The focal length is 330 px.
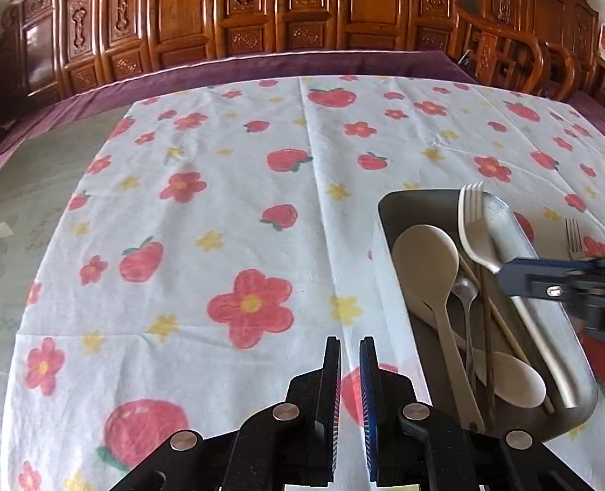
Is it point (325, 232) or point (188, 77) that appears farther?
point (188, 77)

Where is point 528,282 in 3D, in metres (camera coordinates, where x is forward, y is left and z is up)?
(0.141, -0.115, -0.018)

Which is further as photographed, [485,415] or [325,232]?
[325,232]

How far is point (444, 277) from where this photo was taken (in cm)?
23.8

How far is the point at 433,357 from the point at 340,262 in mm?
111

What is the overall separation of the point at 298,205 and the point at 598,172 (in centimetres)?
50.7

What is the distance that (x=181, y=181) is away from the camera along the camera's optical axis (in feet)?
1.21

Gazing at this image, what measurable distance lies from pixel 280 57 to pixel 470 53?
26.04 inches

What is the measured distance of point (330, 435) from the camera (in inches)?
2.86

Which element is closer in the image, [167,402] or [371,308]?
[167,402]

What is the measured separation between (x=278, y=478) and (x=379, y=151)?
1.263 feet

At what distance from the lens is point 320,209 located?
1.062ft

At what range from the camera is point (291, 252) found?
290 millimetres

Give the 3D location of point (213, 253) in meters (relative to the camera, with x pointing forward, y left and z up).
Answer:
(0.293, 0.081, -0.006)

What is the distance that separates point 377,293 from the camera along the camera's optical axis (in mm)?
258

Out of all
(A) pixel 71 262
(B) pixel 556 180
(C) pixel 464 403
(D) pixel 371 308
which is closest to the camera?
(C) pixel 464 403

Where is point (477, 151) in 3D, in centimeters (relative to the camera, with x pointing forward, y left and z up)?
(39.8, -23.6, 13.5)

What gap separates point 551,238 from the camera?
29.0 centimetres

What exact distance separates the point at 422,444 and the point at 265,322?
0.620 ft

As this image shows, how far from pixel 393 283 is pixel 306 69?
2.910ft

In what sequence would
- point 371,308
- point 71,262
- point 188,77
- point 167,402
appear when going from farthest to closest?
point 188,77
point 71,262
point 371,308
point 167,402

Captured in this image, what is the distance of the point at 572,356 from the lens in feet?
0.53

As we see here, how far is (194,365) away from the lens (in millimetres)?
225
